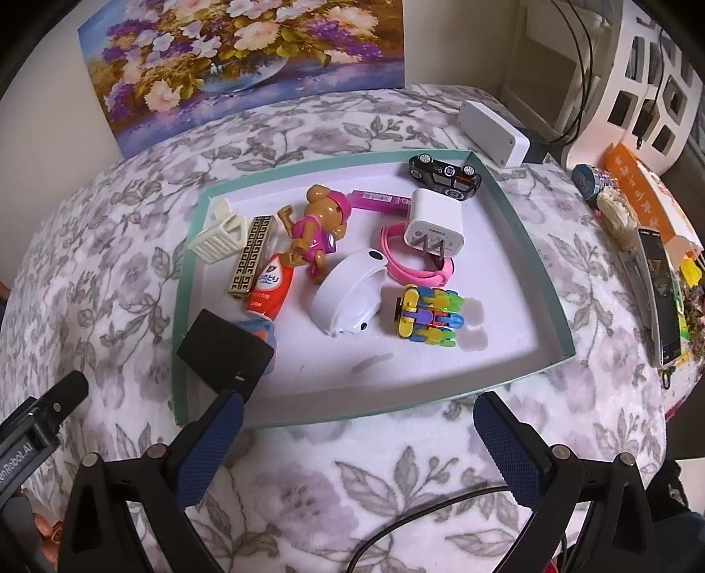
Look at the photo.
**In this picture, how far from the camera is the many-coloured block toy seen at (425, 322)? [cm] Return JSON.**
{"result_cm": 16.4}

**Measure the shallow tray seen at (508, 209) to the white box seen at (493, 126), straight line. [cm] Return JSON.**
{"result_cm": 14.3}

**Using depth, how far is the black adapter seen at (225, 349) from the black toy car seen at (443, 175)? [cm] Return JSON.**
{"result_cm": 23.5}

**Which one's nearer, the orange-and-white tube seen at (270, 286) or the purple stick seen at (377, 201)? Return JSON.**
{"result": "orange-and-white tube"}

